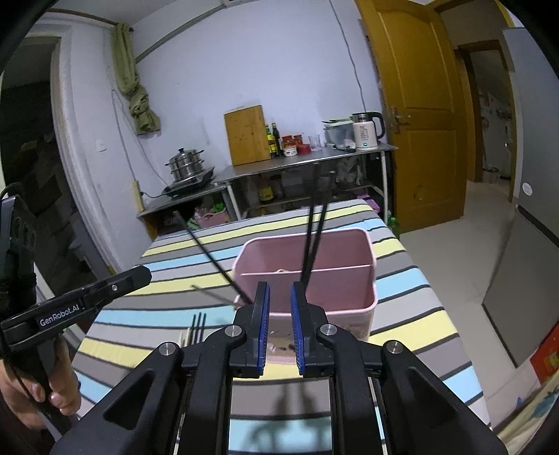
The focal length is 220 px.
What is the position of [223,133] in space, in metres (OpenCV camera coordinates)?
(-0.422, -0.780, 1.496)

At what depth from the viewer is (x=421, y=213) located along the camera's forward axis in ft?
4.659

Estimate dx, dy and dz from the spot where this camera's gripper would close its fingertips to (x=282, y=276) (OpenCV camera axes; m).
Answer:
(0.004, 0.008, 0.097)

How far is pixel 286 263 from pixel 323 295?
0.067 metres

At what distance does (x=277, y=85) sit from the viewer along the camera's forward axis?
1.317m

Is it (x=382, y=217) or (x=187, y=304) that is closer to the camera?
(x=187, y=304)

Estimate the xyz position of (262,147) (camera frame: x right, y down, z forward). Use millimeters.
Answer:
(-110, -634, 1477)

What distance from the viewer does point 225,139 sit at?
1.520 metres

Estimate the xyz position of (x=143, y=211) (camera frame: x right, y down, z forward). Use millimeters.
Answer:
(-954, -166, 1306)

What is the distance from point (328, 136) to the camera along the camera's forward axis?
55.41 inches

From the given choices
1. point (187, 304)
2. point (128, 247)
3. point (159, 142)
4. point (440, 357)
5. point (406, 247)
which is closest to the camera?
point (440, 357)

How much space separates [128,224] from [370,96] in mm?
2017

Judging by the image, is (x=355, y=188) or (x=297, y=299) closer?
(x=297, y=299)

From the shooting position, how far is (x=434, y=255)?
1207 millimetres

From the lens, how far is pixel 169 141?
150.3 cm

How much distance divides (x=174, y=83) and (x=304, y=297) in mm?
1904

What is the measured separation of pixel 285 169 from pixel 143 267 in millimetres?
1468

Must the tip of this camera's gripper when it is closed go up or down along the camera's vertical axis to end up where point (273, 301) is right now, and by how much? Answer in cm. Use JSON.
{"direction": "down", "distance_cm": 4.3}

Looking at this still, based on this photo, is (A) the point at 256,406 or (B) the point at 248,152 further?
(B) the point at 248,152

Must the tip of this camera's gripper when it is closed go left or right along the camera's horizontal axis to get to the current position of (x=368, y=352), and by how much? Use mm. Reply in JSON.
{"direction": "right", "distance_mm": 34}

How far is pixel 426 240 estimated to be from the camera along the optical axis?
4.445 ft

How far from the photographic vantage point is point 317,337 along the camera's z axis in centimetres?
7.6

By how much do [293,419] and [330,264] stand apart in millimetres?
195

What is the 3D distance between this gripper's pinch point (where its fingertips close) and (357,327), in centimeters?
10.9

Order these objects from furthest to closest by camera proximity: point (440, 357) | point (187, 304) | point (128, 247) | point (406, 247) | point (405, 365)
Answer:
point (406, 247), point (128, 247), point (187, 304), point (440, 357), point (405, 365)

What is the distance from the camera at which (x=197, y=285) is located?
0.438 m

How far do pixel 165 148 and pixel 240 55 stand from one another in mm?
983
